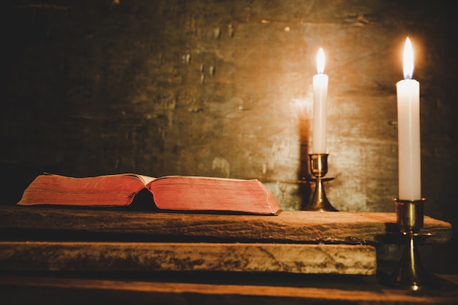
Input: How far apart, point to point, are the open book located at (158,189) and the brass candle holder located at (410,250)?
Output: I'd say 233 mm.
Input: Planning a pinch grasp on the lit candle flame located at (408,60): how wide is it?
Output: 8 mm
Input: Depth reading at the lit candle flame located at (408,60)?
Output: That's 395 mm.
